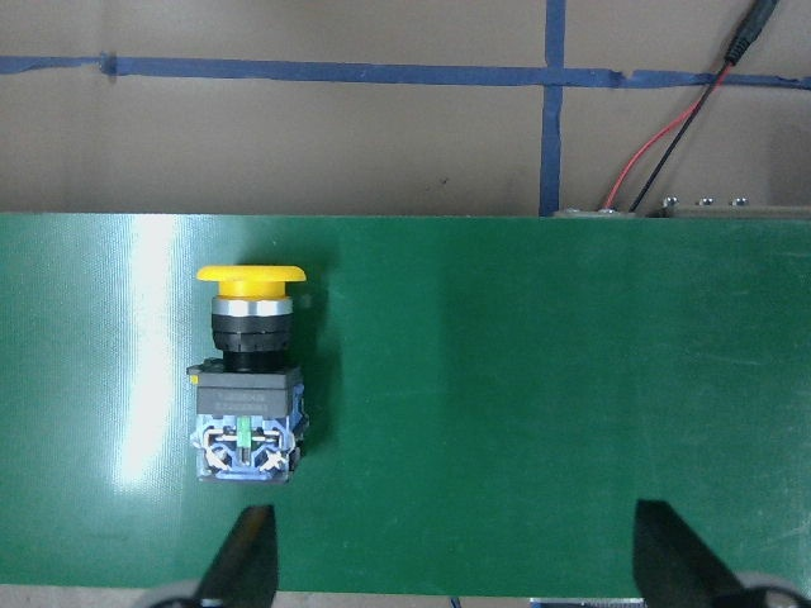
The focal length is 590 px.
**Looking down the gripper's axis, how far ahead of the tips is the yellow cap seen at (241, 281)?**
6.4 centimeters.

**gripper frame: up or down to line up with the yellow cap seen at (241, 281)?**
Up.

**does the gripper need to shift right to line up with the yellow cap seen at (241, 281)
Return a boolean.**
False

